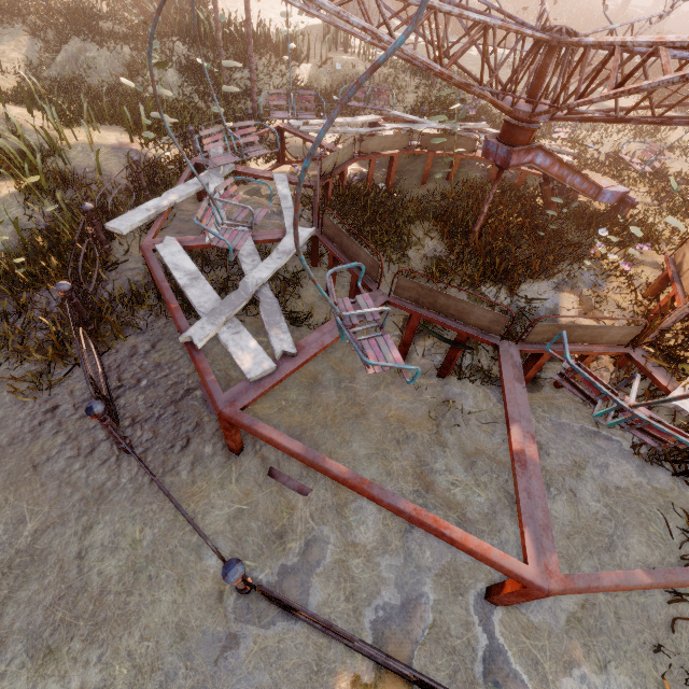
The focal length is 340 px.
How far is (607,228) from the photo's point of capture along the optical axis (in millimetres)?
8172

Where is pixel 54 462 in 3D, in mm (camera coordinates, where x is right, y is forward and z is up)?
(-3165, 3758, -1286)

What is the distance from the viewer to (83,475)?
370cm

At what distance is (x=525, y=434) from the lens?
3596 millimetres

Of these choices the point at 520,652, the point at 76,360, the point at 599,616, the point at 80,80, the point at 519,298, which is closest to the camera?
the point at 520,652

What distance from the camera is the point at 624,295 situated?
6.74 meters

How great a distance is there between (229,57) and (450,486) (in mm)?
16148

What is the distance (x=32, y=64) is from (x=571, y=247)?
60.0ft

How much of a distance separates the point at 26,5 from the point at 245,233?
17951 millimetres

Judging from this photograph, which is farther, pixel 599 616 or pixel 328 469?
pixel 599 616

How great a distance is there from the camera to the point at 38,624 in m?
2.89

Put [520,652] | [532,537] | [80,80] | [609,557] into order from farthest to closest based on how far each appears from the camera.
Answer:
[80,80] > [609,557] > [520,652] > [532,537]

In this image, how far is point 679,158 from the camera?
12.6 m

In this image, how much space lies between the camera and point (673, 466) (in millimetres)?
4199

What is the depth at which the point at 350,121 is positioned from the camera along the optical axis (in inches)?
382

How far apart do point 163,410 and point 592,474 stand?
5.34 m

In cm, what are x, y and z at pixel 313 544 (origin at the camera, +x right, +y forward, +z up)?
(-32, 354, -205)

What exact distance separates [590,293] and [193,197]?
8.64m

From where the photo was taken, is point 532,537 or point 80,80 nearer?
point 532,537

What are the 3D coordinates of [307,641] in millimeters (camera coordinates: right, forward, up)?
(-326, 3023, -2603)

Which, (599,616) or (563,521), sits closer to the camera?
(599,616)

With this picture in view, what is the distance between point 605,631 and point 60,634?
489cm

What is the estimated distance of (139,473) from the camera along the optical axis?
3773 mm
